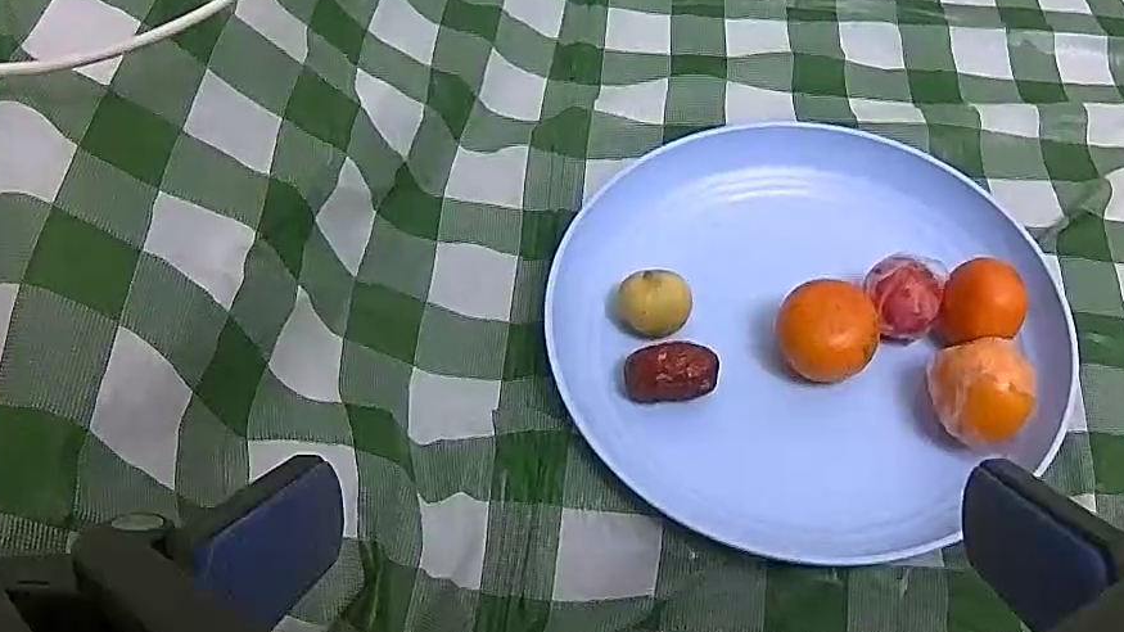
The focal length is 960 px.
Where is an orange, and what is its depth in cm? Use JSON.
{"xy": [826, 330], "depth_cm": 33.2}
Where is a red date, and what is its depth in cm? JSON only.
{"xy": [676, 371], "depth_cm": 33.1}
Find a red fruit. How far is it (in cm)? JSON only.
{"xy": [904, 284], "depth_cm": 34.7}
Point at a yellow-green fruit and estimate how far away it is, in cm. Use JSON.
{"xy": [655, 301], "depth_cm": 34.7}
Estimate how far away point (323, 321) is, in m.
0.312
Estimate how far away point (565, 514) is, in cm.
30.0
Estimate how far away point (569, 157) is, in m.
0.418
